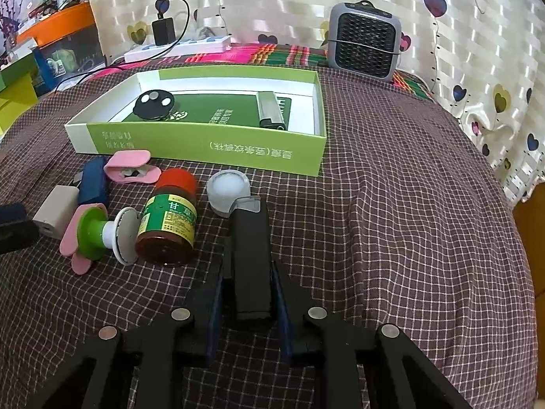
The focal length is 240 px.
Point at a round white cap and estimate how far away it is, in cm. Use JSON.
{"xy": [226, 186], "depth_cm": 14.9}
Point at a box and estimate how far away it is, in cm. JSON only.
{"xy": [99, 130], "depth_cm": 17.8}
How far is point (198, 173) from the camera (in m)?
0.179
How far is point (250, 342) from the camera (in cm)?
10.4
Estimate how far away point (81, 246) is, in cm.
11.6
